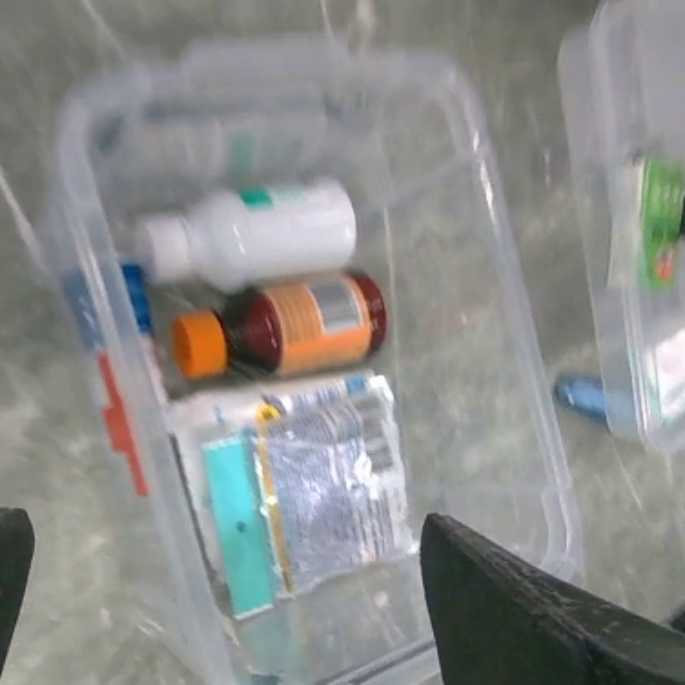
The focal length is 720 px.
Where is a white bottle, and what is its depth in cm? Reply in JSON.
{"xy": [279, 232], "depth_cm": 32.4}
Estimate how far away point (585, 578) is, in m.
0.454
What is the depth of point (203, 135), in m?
0.310
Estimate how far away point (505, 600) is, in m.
0.101
